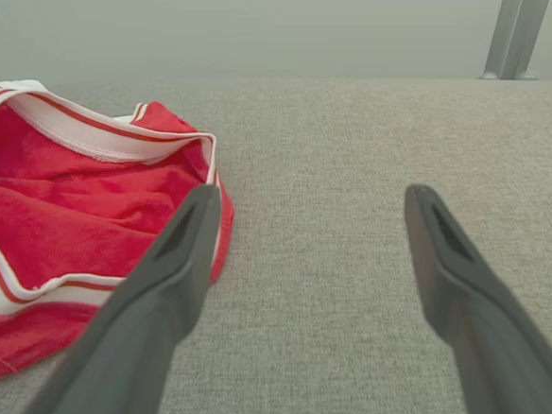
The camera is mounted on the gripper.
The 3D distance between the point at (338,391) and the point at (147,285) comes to 139 millimetres.
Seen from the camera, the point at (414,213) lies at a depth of 97 millimetres.
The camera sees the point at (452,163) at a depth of 304 millimetres.
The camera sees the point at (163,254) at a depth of 86 millimetres.
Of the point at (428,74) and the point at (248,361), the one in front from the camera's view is the point at (248,361).
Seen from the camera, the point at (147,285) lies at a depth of 79 millimetres.
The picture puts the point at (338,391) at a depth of 193 millimetres.
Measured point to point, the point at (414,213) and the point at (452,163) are 228 millimetres apart.
